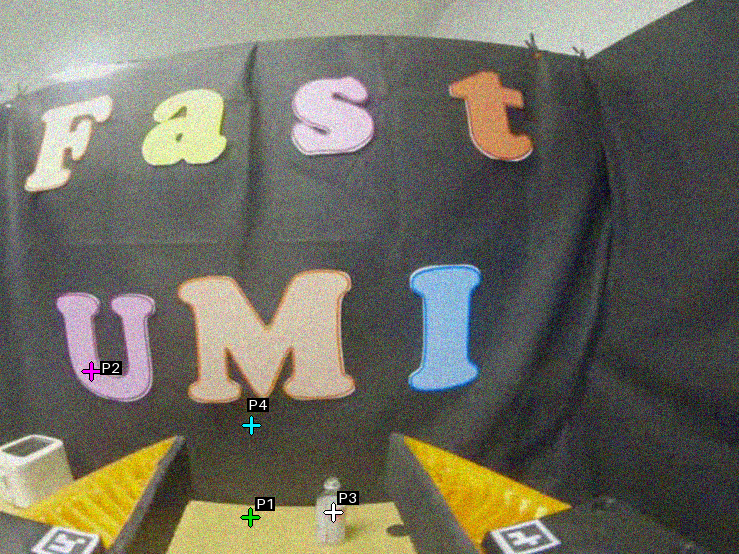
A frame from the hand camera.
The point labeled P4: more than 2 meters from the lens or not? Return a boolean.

False

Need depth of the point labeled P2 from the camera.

0.762 meters

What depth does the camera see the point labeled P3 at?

0.666 meters

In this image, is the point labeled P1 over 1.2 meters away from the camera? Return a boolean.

False

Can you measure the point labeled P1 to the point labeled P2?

0.572 meters

